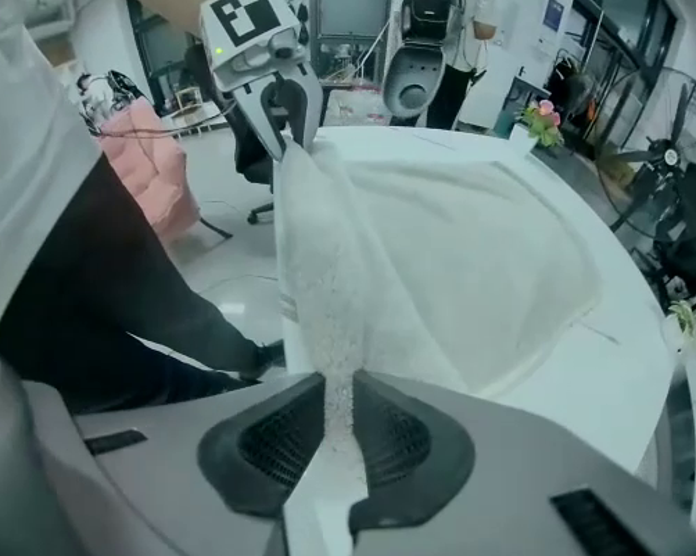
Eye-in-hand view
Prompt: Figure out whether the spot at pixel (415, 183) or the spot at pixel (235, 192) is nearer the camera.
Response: The spot at pixel (415, 183) is nearer the lens.

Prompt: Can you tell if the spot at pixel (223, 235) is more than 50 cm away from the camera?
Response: Yes.

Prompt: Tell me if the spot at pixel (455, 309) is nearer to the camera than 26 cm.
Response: Yes.

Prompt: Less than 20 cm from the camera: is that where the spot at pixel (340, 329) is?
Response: Yes.

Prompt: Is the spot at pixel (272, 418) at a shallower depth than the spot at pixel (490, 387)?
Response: Yes.

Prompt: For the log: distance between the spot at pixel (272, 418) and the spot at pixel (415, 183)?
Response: That's roughly 30.1 cm.

